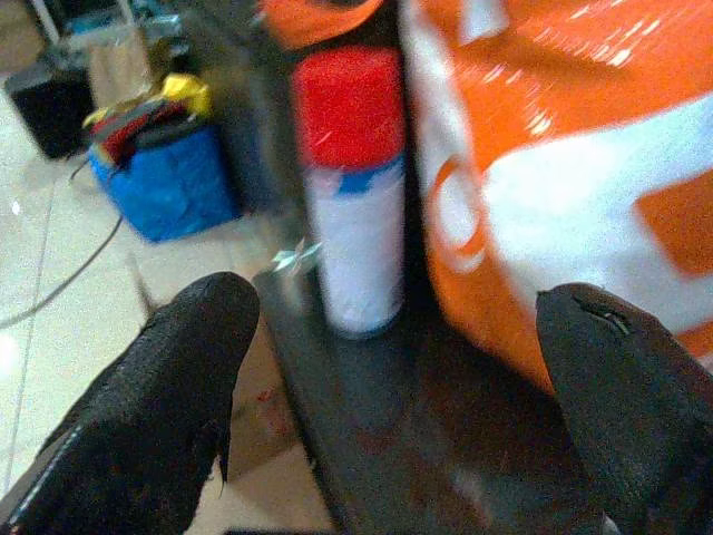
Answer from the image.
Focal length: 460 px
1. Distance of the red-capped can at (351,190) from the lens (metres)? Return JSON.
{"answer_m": 0.273}
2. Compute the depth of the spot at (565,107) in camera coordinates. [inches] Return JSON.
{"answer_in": 7.1}
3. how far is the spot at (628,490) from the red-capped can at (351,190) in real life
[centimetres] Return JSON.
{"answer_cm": 22.5}
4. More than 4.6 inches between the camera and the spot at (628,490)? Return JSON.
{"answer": false}
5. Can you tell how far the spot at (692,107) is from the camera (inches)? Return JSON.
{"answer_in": 6.5}
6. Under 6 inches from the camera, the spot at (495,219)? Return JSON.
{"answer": false}
